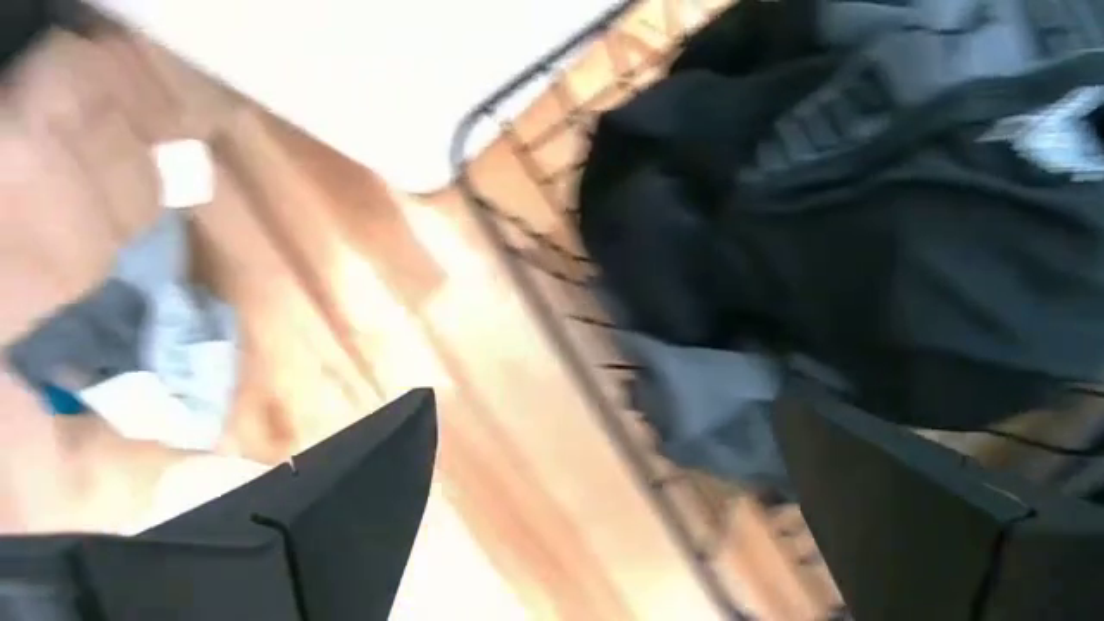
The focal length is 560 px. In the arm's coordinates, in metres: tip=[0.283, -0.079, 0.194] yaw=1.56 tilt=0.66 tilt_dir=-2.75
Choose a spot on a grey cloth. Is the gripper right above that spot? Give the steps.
Grey cloth: pixel (702, 388)
Where the gripper would land: (671, 426)
Gap right in the picture ~ 0.011 m
Gap up in the picture ~ 0.013 m
Picture right, in the arm's axes = (cos(yaw), sin(yaw)) = (cos(1.56), sin(1.56)) = (0.011, 1.000)
Picture up, in the arm's axes = (-sin(yaw), cos(yaw)) = (-1.000, 0.011)
Move = gap right * picture right + gap up * picture up = 0.011 * (0.011, 1.000) + 0.013 * (-1.000, 0.011) = (-0.013, 0.011) m
New position = tip + move = (0.283, -0.079) + (-0.013, 0.011) = (0.270, -0.068) m
Distance to move = sqrt((-0.013)**2 + 0.011**2) = 0.017 m
Lined up (within 0.02 m)? 0.017 < 0.02, so yes
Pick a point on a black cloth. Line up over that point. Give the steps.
Black cloth: pixel (899, 261)
Where the gripper would land: (671, 426)
Gap right in the picture ~ 0.072 m
Gap up in the picture ~ 0.047 m
Picture right, in the arm's axes = (cos(yaw), sin(yaw)) = (cos(1.56), sin(1.56)) = (0.011, 1.000)
Picture up, in the arm's axes = (-sin(yaw), cos(yaw)) = (-1.000, 0.011)
Move = gap right * picture right + gap up * picture up = 0.072 * (0.011, 1.000) + 0.047 * (-1.000, 0.011) = (-0.046, 0.073) m
New position = tip + move = (0.283, -0.079) + (-0.046, 0.073) = (0.237, -0.006) m
Distance to move = sqrt((-0.046)**2 + 0.073**2) = 0.086 m
Lined up already (within 0.02 m)? 0.086 >= 0.02, so no
